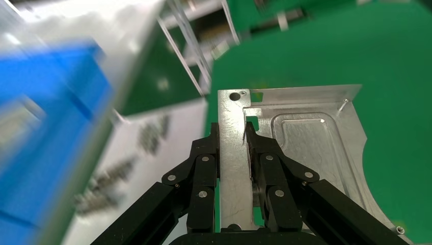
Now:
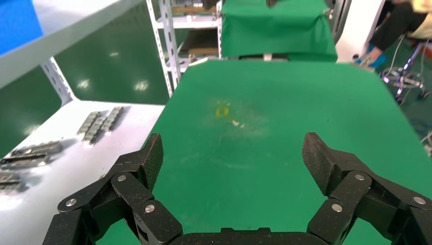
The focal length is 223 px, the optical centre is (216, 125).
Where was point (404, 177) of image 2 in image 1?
out of view
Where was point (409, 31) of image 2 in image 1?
out of view
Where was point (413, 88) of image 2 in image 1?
out of view
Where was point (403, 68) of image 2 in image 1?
out of view
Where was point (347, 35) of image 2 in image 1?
out of view
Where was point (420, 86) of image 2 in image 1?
out of view
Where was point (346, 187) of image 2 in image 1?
on the gripper
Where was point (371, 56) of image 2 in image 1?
out of view
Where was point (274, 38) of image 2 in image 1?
out of view
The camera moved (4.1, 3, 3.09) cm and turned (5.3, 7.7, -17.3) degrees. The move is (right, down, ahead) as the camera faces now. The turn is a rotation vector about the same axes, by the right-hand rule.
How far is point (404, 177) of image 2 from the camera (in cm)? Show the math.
Same point in image 1: out of view, so can't triangulate
Depth ≈ 40.5 cm
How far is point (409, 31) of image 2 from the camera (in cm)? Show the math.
Same point in image 1: out of view, so can't triangulate
Depth ≈ 168.3 cm
